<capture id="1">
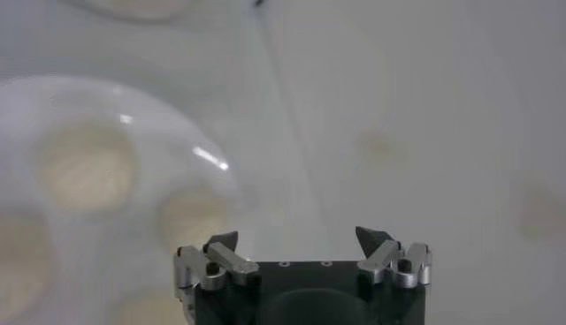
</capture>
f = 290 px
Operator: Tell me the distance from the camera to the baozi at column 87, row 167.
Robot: Roughly 28 cm.
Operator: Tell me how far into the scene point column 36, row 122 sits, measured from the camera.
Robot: Roughly 25 cm.
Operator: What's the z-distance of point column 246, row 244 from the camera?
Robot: Roughly 38 cm.
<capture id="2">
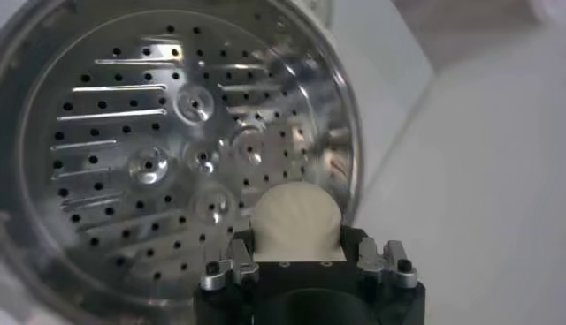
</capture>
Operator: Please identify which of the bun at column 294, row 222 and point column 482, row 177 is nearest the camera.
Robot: The bun at column 294, row 222.
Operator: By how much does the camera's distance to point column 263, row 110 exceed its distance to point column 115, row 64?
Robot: Roughly 6 cm.
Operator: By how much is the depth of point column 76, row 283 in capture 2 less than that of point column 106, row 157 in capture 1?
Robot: 5 cm.
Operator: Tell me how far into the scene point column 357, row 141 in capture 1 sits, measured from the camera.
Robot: Roughly 51 cm.
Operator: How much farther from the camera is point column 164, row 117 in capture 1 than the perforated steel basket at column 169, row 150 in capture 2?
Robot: 6 cm.
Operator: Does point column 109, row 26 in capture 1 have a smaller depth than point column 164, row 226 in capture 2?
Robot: No.
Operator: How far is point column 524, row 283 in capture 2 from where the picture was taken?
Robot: Roughly 35 cm.
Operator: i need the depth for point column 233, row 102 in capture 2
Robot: Roughly 31 cm.
